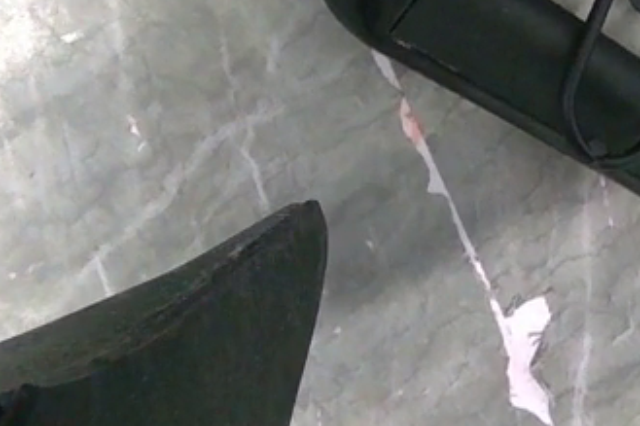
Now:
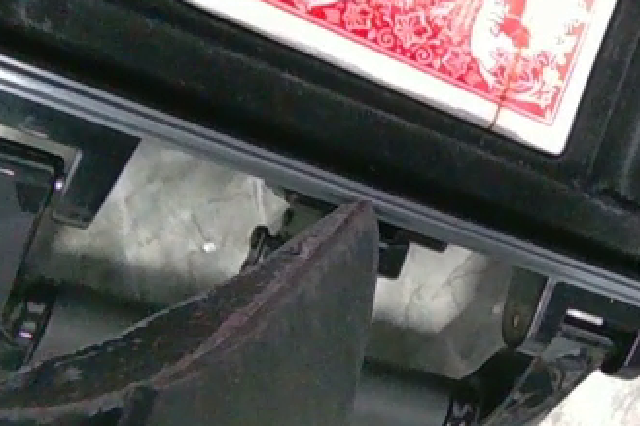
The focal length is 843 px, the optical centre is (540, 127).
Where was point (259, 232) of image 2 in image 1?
out of view
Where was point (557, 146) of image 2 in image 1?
out of view
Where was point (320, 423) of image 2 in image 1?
on the gripper
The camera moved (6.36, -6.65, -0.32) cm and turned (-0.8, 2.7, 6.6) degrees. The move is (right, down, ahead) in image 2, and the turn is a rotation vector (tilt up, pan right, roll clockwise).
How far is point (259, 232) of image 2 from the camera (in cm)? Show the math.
Same point in image 1: out of view, so can't triangulate
Estimated depth ≈ 17.2 cm
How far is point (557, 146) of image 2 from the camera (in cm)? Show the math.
Same point in image 1: out of view, so can't triangulate
Estimated depth ≈ 19.7 cm
